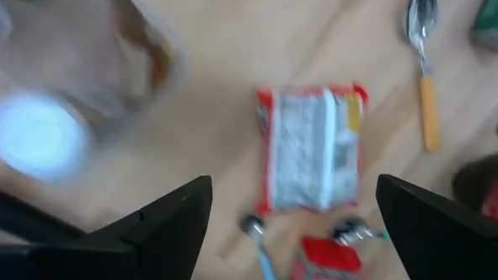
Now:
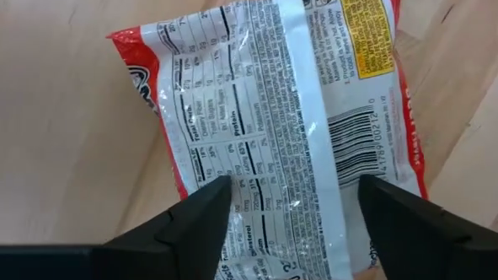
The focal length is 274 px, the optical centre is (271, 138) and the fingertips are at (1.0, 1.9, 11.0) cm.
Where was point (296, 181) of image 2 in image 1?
[317, 162]
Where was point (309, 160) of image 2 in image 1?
[324, 157]
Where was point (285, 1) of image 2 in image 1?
[329, 98]
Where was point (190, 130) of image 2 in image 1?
[282, 138]
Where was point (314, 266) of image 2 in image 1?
[315, 196]
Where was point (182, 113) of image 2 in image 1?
[281, 130]
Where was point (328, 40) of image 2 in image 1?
[341, 116]
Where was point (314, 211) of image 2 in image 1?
[321, 174]
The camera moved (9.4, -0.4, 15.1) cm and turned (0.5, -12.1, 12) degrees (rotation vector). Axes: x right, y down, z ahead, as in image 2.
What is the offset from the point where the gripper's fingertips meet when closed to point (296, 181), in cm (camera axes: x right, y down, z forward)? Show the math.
In image 1: (317, 162)
Lens distortion: small
Without the rotation = (317, 162) rotated by (-0.5, 12.1, -12) degrees = (384, 149)
Parallax in x = 384 - 296 = 88 px
Pixels from centre = 384 - 271 = 113 px
Depth = (focal length × move right - pixels from centre × move ahead) / parallax = (274 × 9.4 - 113 × 15.1) / 88 = (2575.6 - 1706.3) / 88 = 869.3 / 88 = 9.9 cm
Right of the camera = (x - centre x) × depth / focal length = (296 - 271) × 9.9 / 274 = 0.9 cm
Down from the camera = (y - centre y) × depth / focal length = (181 - 138) × 9.9 / 274 = 1.6 cm
From the fingertips = (right, down, depth) - fingertips = (0.9, 1.6, 9.9) - (1.0, 1.9, 11.0) = (-0.1, -0.3, -1.1) cm
Between the fingers? yes
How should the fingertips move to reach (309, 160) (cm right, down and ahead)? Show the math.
In image 1: (324, 157)
Lens distortion: small
Without the rotation = (324, 157) rotated by (-0.5, 12.1, -12) degrees = (391, 142)
Parallax in x = 391 - 309 = 82 px
Pixels from centre = 391 - 271 = 120 px
Depth = (focal length × move right - pixels from centre × move ahead) / parallax = (274 × 9.4 - 120 × 15.1) / 82 = (2575.6 - 1812) / 82 = 763.6 / 82 = 9.3 cm
Right of the camera = (x - centre x) × depth / focal length = (309 - 271) × 9.3 / 274 = 1.3 cm
Down from the camera = (y - centre y) × depth / focal length = (160 - 138) × 9.3 / 274 = 0.7 cm
From the fingertips = (right, down, depth) - fingertips = (1.3, 0.7, 9.3) - (1.0, 1.9, 11.0) = (0.3, -1.2, -1.7) cm
Between the fingers? maybe
